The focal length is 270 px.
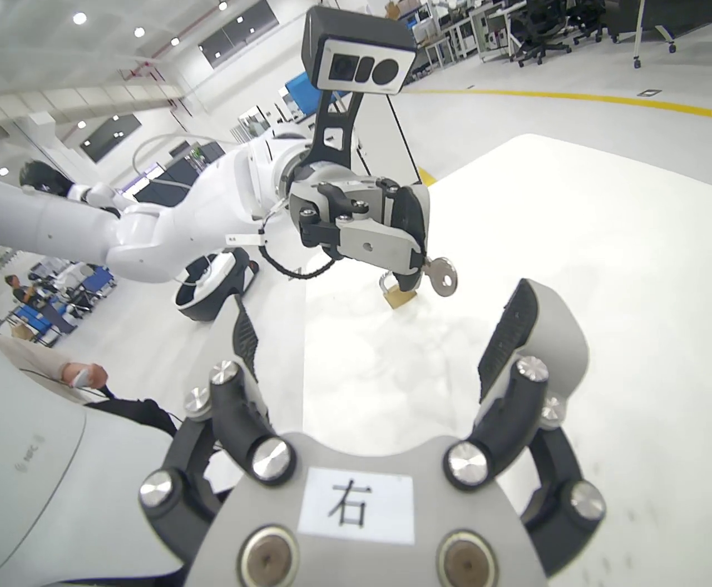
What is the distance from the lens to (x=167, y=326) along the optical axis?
259.7cm

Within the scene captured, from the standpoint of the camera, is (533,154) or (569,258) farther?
(533,154)

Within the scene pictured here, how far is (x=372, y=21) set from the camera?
0.510ft

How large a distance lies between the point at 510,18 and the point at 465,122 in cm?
209.1

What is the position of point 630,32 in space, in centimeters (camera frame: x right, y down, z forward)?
(285.3, -267.7, 252.7)

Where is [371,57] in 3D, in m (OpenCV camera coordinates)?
(0.003, -0.136, 0.158)

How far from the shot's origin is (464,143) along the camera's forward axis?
253.9 cm

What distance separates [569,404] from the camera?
22.0 centimetres

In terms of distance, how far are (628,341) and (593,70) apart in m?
3.573

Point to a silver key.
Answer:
(444, 277)

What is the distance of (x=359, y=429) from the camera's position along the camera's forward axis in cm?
30.1

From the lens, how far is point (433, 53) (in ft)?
16.717

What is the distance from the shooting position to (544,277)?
31.7cm

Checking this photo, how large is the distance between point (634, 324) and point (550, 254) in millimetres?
123

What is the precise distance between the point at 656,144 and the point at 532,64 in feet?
9.860

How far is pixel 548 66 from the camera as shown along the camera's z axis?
305.2cm

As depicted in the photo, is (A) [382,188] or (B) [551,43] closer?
(A) [382,188]

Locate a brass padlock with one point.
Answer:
[399, 298]

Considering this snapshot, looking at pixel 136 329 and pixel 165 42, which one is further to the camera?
pixel 165 42
